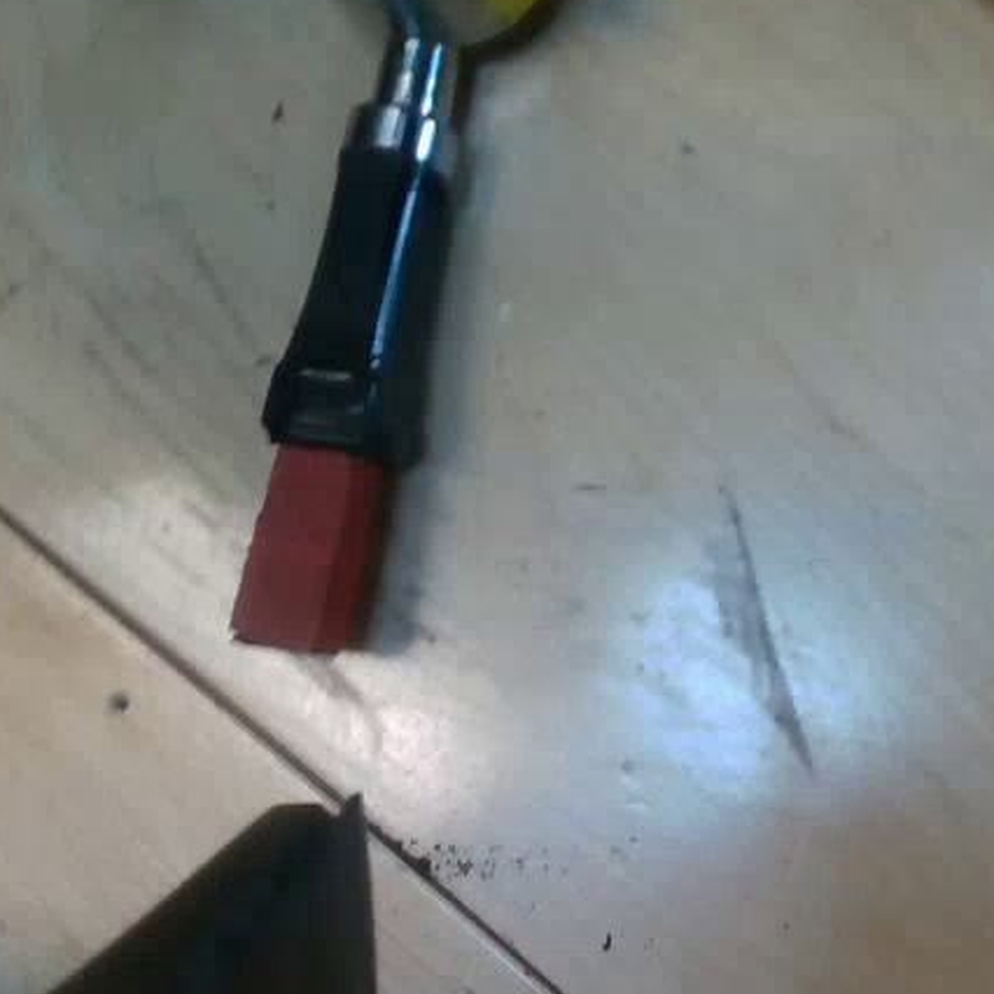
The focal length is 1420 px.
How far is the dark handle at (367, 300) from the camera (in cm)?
32.7
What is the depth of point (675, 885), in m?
0.321
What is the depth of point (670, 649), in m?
0.327
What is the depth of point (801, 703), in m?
0.321
